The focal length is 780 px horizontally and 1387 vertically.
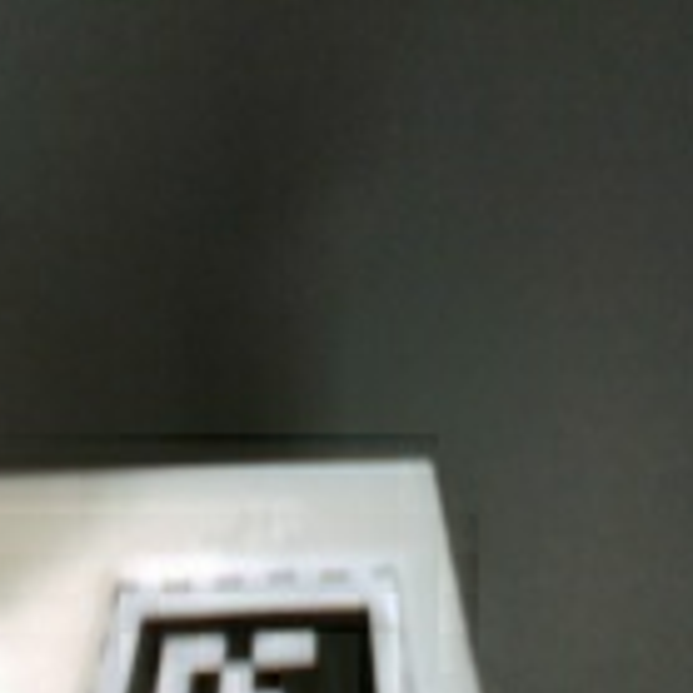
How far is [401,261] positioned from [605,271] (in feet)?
0.109

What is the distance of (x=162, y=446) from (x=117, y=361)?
0.010m

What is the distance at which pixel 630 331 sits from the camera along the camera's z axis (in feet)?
0.428

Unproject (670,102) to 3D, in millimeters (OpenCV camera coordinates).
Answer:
(50, -21, 124)

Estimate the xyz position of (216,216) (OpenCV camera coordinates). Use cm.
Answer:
(-2.0, -1.1, 11.9)

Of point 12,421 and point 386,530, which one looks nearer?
point 386,530

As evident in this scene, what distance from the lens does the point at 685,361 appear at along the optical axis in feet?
0.434

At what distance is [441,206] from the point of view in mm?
123

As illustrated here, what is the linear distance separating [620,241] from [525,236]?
0.015m

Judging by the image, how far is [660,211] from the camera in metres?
0.127

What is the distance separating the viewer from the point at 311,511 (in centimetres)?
9.2

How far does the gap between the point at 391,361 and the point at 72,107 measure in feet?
0.174

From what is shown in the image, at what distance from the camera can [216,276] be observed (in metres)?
0.121

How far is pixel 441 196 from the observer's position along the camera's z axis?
12.3cm

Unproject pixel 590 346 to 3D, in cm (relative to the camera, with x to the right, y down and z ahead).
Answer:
(4.0, 0.0, 13.0)

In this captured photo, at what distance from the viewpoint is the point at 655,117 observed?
4.89 inches

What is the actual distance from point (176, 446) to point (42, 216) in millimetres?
28

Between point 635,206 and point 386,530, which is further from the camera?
point 635,206

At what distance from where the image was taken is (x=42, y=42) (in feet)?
0.367

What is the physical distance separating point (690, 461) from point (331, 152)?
0.226ft
